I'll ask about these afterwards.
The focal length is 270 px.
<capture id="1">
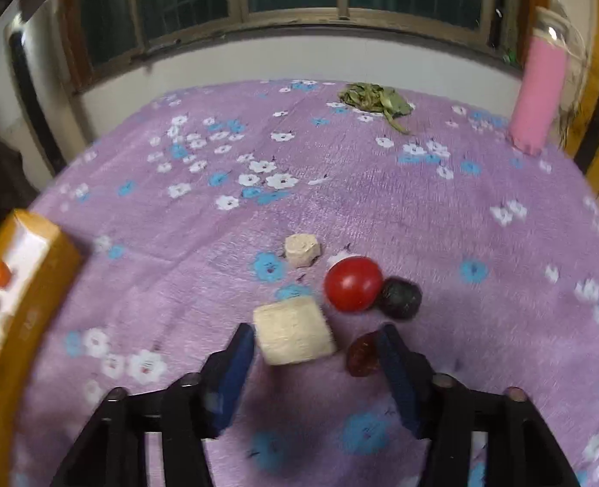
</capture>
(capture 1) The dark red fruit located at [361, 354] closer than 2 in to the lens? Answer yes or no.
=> no
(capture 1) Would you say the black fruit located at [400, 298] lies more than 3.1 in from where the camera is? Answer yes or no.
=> yes
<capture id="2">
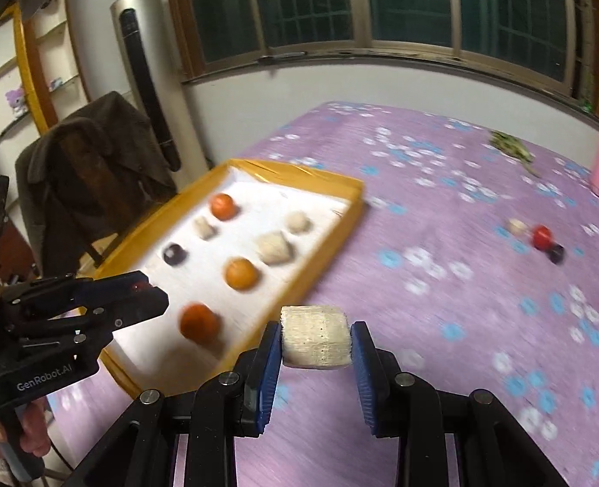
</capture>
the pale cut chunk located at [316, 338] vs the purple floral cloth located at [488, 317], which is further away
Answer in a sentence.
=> It would be the purple floral cloth.
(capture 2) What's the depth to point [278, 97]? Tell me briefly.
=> 55.8 in or so.
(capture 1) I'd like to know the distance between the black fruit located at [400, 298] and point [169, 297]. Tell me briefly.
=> Somewhere around 5.6 in.
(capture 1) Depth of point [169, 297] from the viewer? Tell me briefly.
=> 6.2 in from the camera.
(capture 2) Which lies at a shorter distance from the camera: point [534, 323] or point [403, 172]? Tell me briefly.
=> Point [534, 323], I think.
